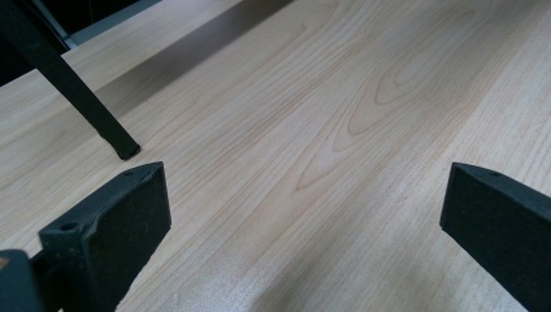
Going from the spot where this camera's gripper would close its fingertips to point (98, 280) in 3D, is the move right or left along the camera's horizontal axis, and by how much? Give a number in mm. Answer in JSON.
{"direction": "left", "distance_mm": 49}

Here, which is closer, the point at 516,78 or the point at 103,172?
the point at 516,78

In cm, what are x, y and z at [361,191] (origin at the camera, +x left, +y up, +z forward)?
(-6.7, -2.7, 21.7)

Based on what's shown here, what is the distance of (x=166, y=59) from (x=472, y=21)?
44.9 centimetres

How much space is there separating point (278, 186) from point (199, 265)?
8.7 centimetres

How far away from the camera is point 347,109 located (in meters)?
0.283

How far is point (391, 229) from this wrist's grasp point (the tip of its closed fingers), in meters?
0.113

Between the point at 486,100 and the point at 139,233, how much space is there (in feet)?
0.948

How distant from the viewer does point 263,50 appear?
419 millimetres

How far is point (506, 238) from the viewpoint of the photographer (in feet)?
0.239

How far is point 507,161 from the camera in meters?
0.203

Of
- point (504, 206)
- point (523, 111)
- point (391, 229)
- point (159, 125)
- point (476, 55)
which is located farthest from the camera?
point (159, 125)

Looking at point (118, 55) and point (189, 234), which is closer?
point (189, 234)

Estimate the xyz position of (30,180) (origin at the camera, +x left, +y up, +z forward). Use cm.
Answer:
(29.7, -2.8, 34.0)

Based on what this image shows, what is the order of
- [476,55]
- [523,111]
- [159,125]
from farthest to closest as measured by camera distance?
[159,125] → [476,55] → [523,111]

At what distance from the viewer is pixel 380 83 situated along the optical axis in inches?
11.72

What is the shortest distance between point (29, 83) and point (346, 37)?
64.0 centimetres

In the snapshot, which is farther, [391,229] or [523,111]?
[523,111]

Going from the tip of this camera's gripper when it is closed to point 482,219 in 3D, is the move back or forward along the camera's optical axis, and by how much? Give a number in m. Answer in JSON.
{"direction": "back", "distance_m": 0.034}

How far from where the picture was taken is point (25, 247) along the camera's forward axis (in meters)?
0.266

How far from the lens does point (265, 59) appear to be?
0.396 m

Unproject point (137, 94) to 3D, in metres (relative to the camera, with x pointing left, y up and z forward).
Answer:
(0.208, 0.094, 0.424)

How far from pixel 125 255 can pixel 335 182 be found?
179 millimetres

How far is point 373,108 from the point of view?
0.275m

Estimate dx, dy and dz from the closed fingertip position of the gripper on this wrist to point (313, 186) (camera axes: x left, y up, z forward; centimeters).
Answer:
(-2.2, -1.7, 11.8)

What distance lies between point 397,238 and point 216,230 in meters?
0.134

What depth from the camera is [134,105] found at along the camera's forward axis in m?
0.400
